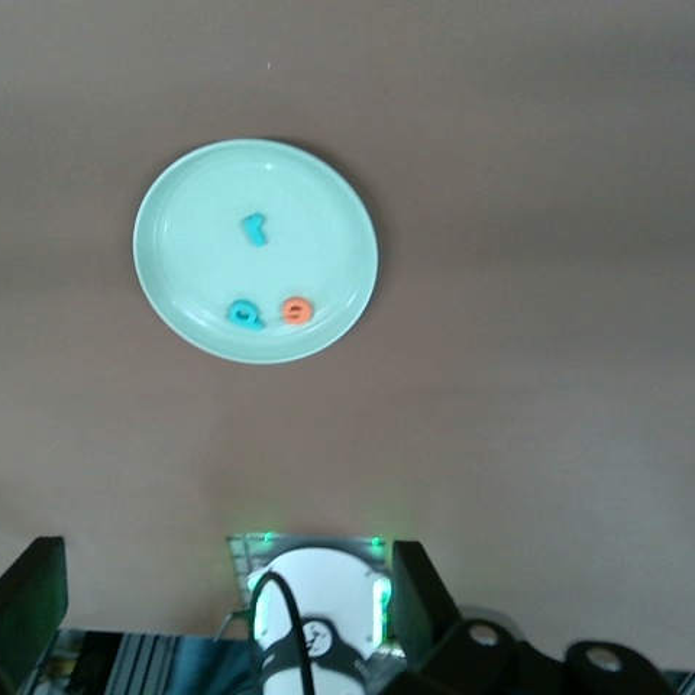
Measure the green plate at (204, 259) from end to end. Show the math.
True size ≈ 19.8 cm
Edges: (133, 251), (377, 251)
Apparent size = 377 − 133 = 244 px
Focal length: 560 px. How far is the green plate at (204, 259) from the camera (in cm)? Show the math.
Distance = focal length × true size ÷ apparent size = 560 × 19.8 ÷ 244 = 45.4 cm
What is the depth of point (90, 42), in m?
0.392
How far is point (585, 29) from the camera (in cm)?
35.3
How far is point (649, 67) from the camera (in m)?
0.361
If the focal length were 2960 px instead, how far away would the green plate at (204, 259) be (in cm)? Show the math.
Distance = focal length × true size ÷ apparent size = 2960 × 19.8 ÷ 244 = 240.2 cm
